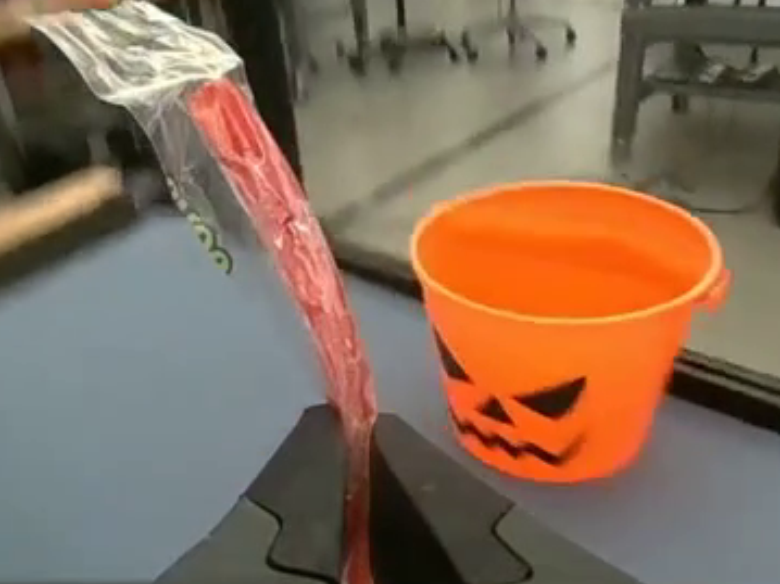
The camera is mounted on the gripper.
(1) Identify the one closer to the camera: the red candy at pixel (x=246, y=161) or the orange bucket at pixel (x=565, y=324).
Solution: Looks like the red candy.
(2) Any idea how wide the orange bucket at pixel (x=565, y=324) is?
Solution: My estimate is 13.9 centimeters.
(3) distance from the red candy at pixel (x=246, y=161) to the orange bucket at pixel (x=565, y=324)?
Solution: My estimate is 23.3 centimeters.
